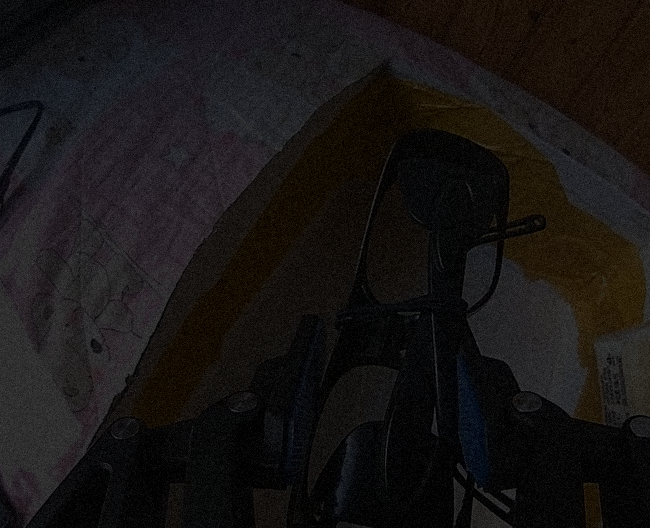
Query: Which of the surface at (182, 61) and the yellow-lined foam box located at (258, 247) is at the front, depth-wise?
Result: yellow-lined foam box located at (258, 247)
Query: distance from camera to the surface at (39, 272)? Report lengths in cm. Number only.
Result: 23.8
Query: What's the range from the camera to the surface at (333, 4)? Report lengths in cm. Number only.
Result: 41.8
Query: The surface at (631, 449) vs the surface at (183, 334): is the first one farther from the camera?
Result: nope
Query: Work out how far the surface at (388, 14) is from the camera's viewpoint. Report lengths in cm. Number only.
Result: 44.0
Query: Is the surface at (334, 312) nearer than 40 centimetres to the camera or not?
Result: yep
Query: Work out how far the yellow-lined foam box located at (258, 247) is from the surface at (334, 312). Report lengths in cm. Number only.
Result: 8.3
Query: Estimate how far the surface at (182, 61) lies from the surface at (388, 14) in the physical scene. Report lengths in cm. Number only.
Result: 27.1
